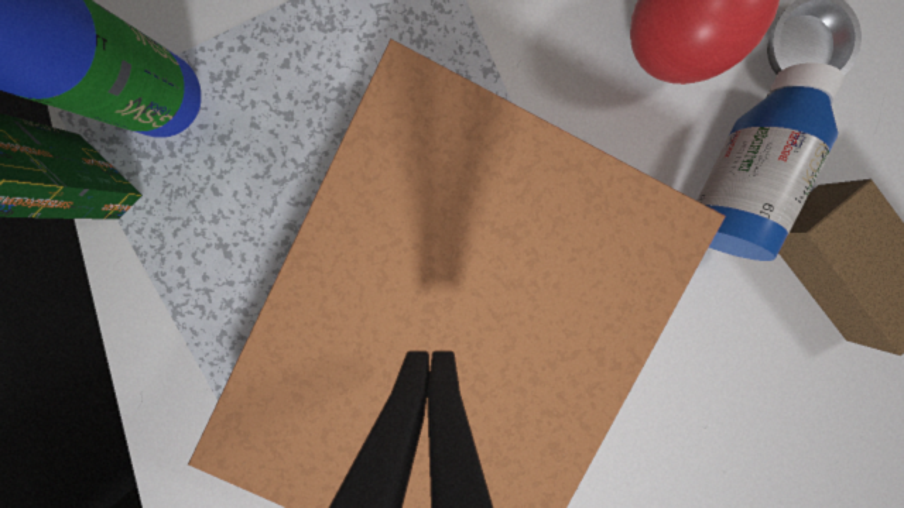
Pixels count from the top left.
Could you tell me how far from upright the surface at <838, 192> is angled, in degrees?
0°

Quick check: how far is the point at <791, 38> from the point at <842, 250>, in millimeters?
137 millimetres

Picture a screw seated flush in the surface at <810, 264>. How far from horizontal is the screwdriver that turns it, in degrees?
0°

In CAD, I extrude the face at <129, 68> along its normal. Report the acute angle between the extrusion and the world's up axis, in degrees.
90°

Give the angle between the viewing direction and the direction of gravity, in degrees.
4°

